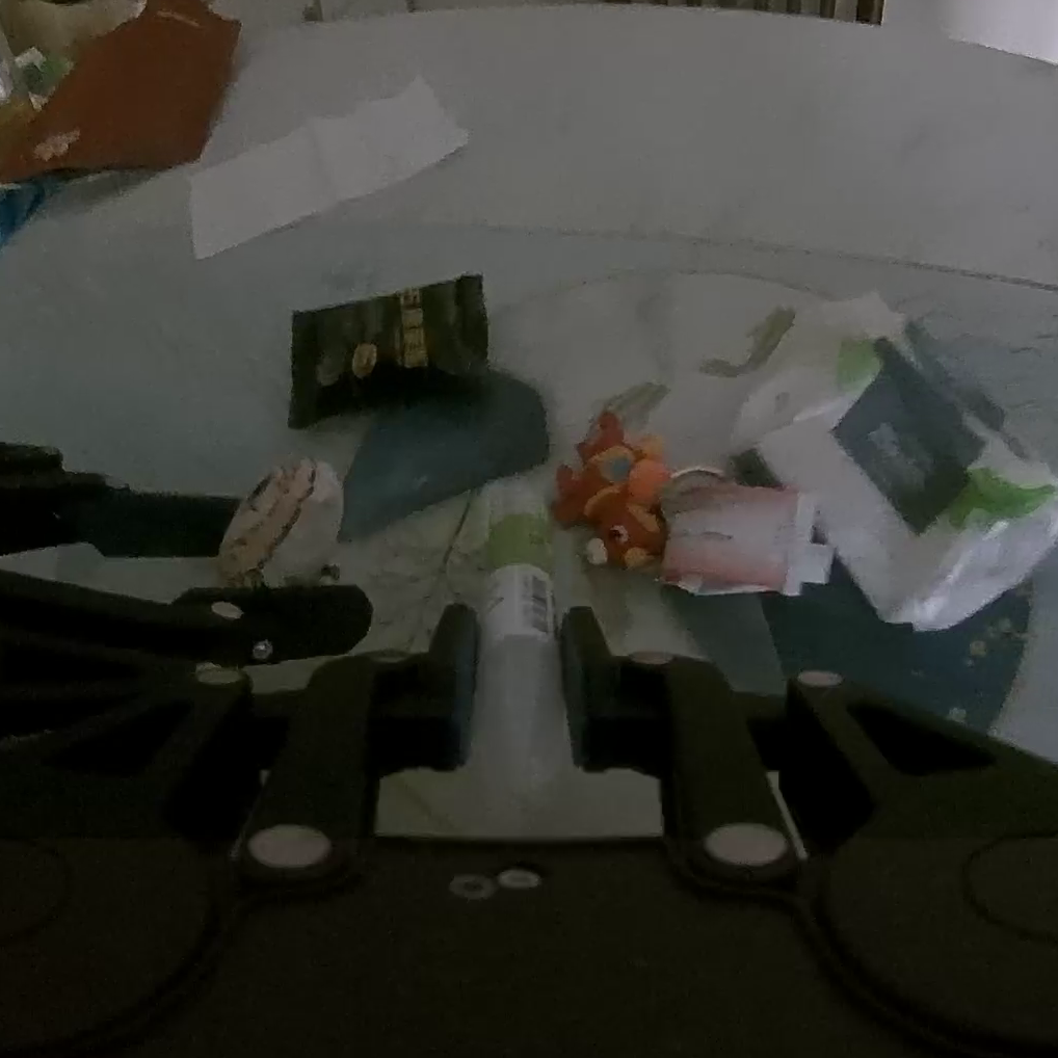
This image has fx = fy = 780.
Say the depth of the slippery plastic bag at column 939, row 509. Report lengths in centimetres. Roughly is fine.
20
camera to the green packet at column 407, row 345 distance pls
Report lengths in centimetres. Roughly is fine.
29
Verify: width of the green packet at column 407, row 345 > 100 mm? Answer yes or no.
no
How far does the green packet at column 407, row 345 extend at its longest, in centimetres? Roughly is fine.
8
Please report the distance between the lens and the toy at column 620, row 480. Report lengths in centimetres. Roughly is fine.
25
